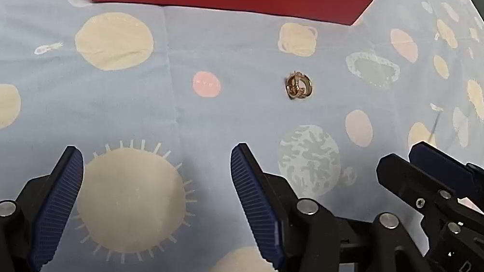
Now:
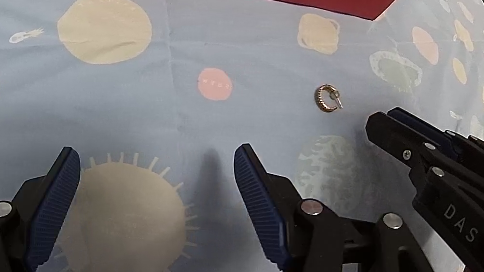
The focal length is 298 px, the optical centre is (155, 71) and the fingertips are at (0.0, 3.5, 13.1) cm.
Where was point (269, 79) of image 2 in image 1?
[253, 79]
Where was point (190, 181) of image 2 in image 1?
[188, 162]
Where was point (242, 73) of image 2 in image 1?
[229, 74]
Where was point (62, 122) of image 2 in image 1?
[81, 116]
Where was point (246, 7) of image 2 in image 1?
[233, 20]
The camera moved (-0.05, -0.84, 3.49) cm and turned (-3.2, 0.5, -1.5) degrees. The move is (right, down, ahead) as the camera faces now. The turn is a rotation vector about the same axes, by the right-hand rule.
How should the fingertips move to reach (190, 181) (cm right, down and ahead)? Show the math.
In image 1: (188, 162)
Lens distortion: small
Without the rotation = (188, 162) rotated by (3.2, -0.5, 1.5) degrees = (183, 145)
Parallax in y = 145 - 181 = -36 px
Pixels from centre = 145 - 71 = 74 px
Depth = (focal length * move down - pixels from centre * move ahead) / parallax = (298 * (-0.84) - 74 * 3.49) / (-36) = (-250.32 - 258.26) / (-36) = -508.58 / (-36) = 14.1 cm
Right of the camera ≈ 1.8 cm
Down from the camera ≈ 5.5 cm
From the fingertips = (right, down, depth) - fingertips = (1.8, 5.5, 14.1) - (0.0, 3.5, 13.1) = (1.8, 2.0, 1.0) cm
Is that point where the fingertips would close? no
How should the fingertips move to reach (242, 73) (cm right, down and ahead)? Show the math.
In image 1: (229, 74)
Lens distortion: small
Without the rotation = (229, 74) rotated by (3.2, -0.5, 1.5) degrees = (226, 59)
Parallax in x = 226 - 242 = -16 px
Pixels from centre = 226 - 155 = 71 px
Depth = (focal length * move right - pixels from centre * move ahead) / parallax = (298 * (-0.05) - 71 * 3.49) / (-16) = (-14.9 - 247.79) / (-16) = -262.69 / (-16) = 16.4 cm
Right of the camera = (x - centre x) * depth / focal length = (242 - 155) * 16.4 / 298 = 4.8 cm
Down from the camera = (y - centre y) * depth / focal length = (73 - 71) * 16.4 / 298 = 0.1 cm
From the fingertips = (right, down, depth) - fingertips = (4.8, 0.1, 16.4) - (0.0, 3.5, 13.1) = (4.8, -3.4, 3.3) cm
Is that point where the fingertips would close? no
